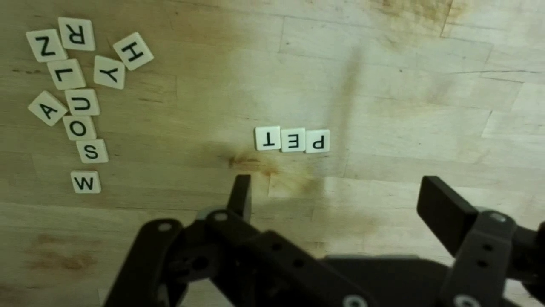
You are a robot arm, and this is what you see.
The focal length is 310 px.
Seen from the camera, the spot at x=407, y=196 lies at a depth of 27 centimeters.
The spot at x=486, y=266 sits 8 centimeters from the camera.
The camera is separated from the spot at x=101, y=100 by 22 centimeters.
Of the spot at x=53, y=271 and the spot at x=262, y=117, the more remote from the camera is the spot at x=53, y=271.
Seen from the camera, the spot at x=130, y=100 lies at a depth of 22 centimeters.
